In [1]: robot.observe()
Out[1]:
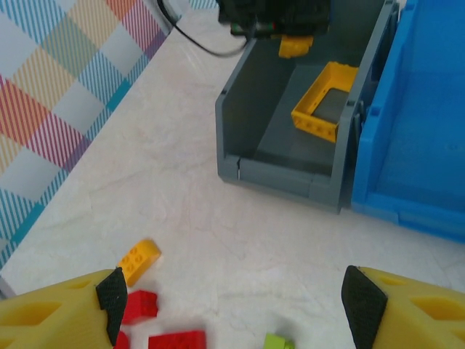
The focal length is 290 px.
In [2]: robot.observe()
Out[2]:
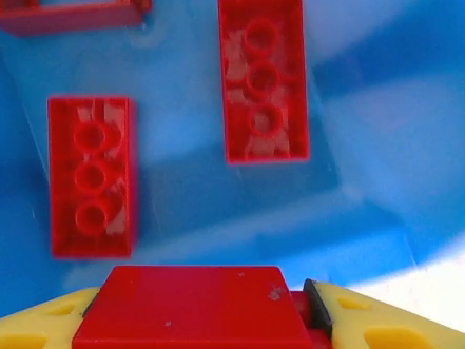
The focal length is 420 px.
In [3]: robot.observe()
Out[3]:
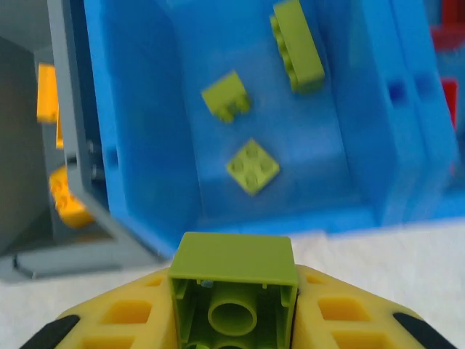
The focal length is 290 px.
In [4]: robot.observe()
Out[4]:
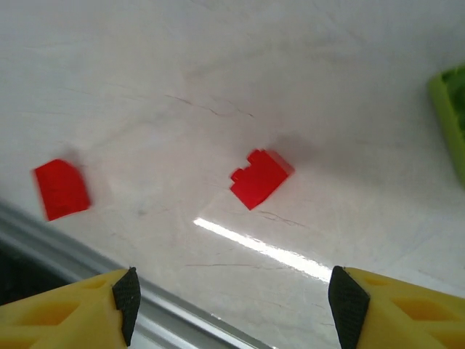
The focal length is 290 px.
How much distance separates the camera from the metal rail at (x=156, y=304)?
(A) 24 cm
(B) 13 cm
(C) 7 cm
(A) 24 cm
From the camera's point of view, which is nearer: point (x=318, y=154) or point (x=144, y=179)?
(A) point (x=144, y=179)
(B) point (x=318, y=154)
(B) point (x=318, y=154)
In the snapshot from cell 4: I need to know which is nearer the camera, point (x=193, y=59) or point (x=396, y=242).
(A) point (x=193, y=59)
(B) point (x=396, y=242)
(B) point (x=396, y=242)
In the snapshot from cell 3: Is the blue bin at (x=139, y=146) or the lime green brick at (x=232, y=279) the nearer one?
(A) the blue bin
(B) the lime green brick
(B) the lime green brick
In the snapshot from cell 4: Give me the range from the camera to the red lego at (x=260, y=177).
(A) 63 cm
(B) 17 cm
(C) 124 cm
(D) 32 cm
(B) 17 cm
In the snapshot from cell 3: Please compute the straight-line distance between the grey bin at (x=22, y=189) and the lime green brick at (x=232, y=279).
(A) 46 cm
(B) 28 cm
(B) 28 cm
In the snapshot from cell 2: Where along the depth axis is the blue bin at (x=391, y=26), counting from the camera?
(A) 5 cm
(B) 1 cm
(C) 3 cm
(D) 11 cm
(D) 11 cm
